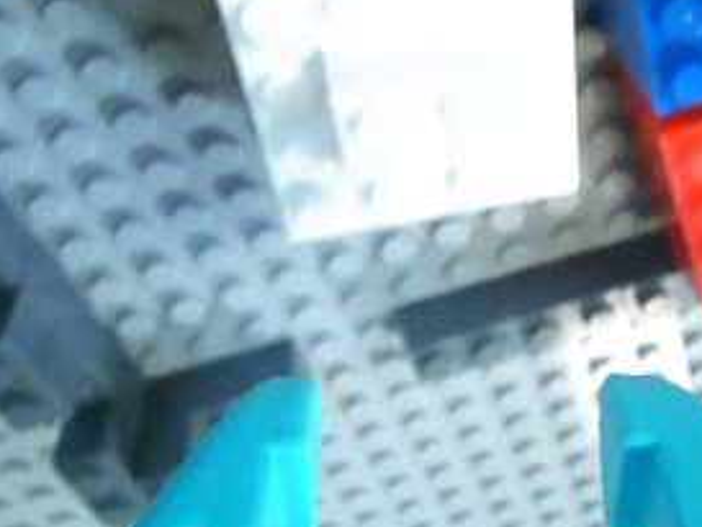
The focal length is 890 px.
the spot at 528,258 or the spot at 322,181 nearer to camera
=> spot at 322,181
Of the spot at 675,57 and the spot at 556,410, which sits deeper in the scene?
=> spot at 556,410
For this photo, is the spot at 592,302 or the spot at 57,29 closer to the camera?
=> spot at 57,29
